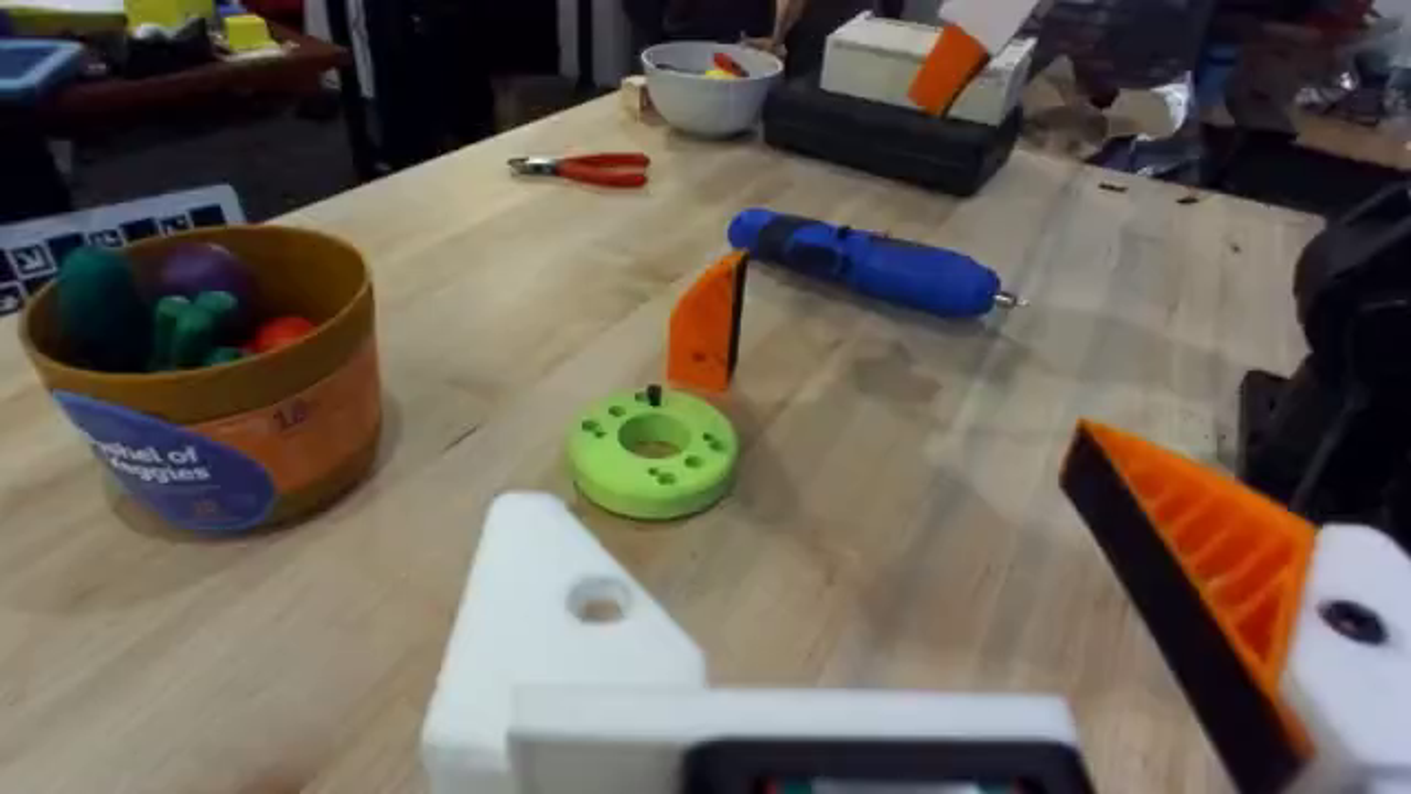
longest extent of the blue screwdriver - 9 inches.
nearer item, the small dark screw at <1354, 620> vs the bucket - The small dark screw.
